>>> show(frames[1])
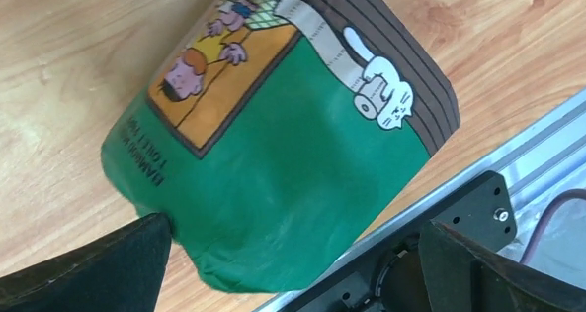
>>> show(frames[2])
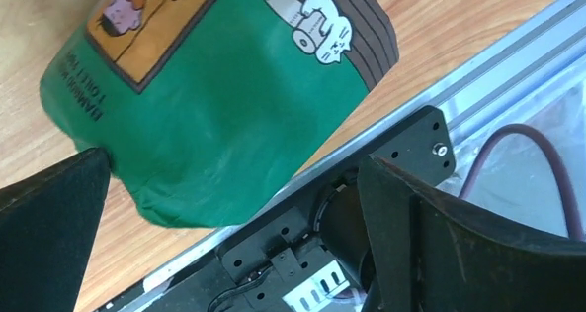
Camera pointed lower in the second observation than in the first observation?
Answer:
yes
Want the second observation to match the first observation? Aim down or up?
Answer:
up
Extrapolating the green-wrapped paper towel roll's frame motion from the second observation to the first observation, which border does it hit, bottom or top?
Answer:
bottom
